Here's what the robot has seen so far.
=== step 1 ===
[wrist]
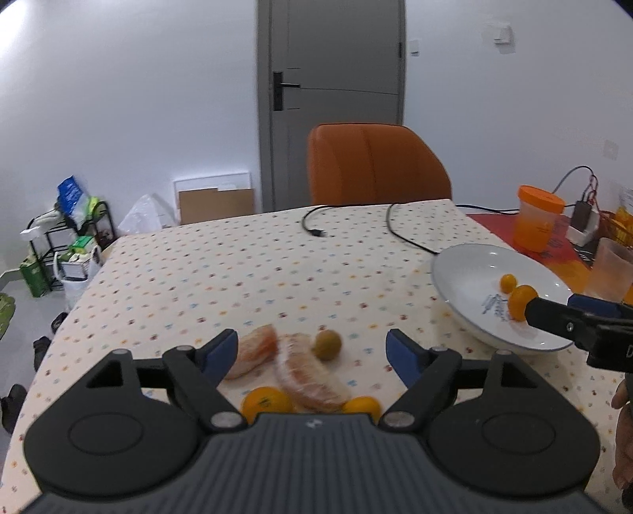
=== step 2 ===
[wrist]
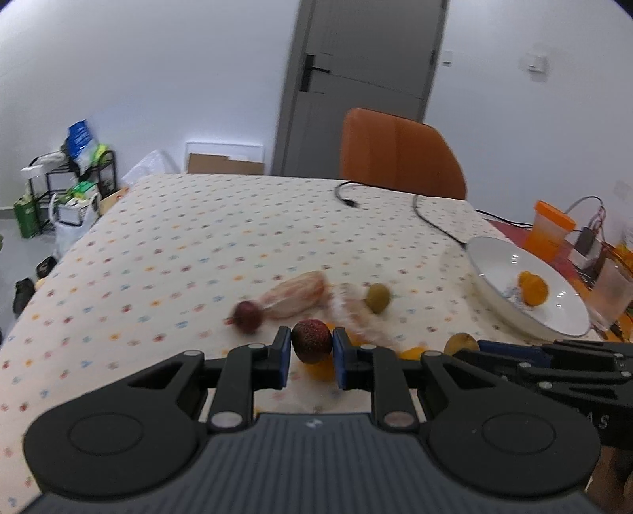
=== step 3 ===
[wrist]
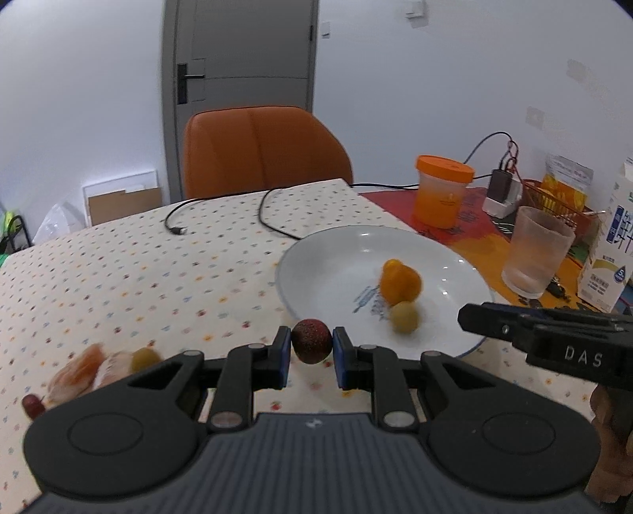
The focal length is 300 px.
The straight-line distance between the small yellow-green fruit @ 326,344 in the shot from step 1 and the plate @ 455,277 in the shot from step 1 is 19.6 cm.
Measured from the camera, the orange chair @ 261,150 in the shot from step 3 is 68.4 cm away.
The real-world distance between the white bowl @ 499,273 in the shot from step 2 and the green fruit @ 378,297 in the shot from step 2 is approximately 23.1 cm.
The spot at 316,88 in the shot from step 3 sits 154.1 cm from the camera.
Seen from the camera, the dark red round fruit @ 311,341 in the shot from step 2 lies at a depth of 13.8 cm.
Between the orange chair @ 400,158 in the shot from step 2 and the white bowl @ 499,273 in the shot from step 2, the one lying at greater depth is the orange chair.
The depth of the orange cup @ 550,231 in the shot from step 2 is 43.5 cm.
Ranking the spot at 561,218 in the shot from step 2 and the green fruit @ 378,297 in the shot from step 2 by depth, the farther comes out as the spot at 561,218 in the shot from step 2.
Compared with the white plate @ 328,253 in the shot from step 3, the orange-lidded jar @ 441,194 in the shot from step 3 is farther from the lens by 11.0 cm.
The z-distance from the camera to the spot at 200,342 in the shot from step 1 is 27.1 cm.
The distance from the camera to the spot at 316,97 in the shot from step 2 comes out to 148.2 cm.
